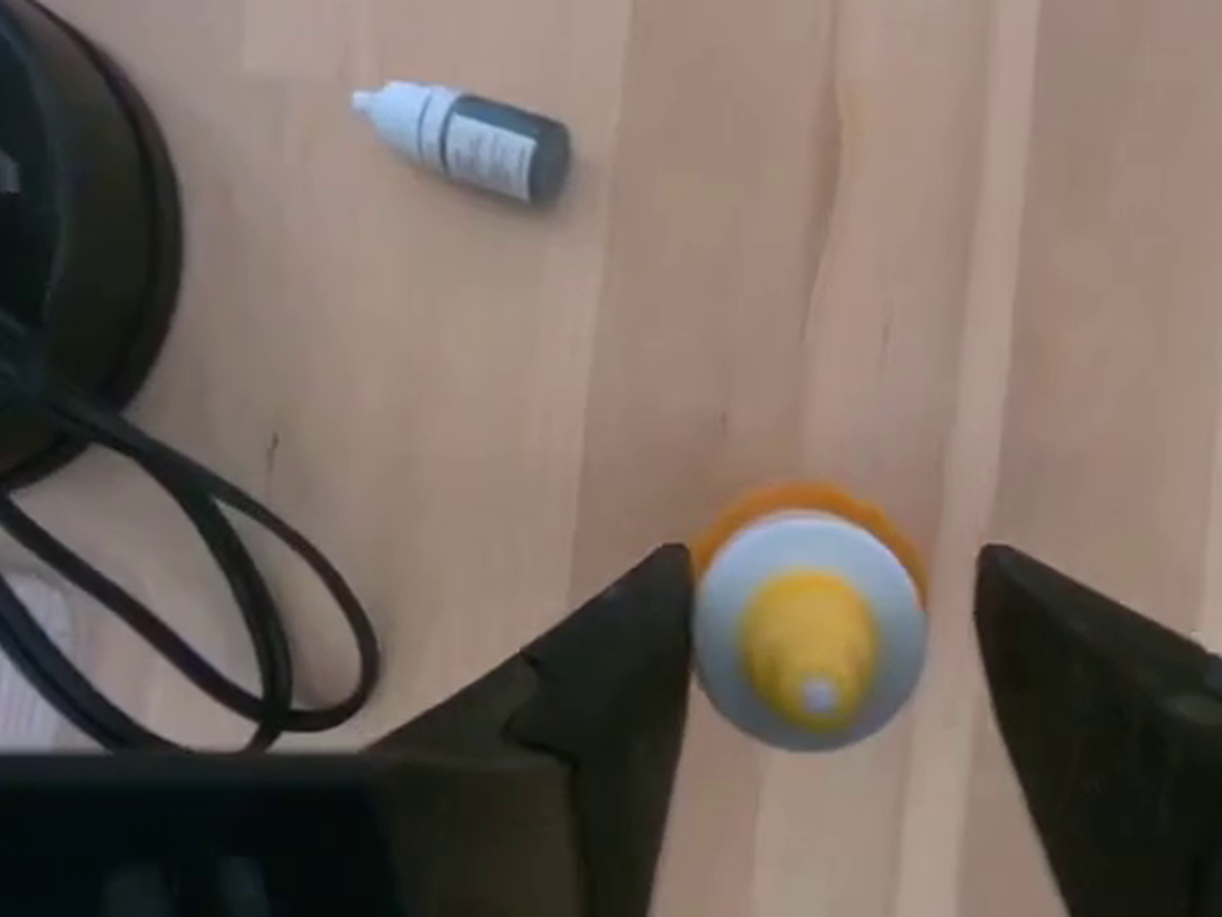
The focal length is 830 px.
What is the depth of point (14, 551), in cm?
19.4
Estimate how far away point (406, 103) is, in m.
0.178
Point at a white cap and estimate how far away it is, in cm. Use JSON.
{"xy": [406, 105], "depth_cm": 17.8}
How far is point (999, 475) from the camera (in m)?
0.187
